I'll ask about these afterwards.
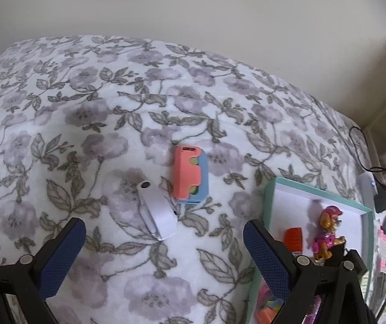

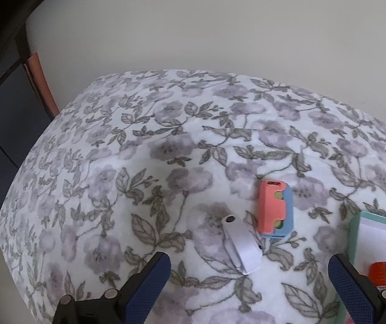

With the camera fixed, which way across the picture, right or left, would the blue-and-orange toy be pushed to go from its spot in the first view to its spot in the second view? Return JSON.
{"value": "right"}

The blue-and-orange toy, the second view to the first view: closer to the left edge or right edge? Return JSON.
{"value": "left edge"}

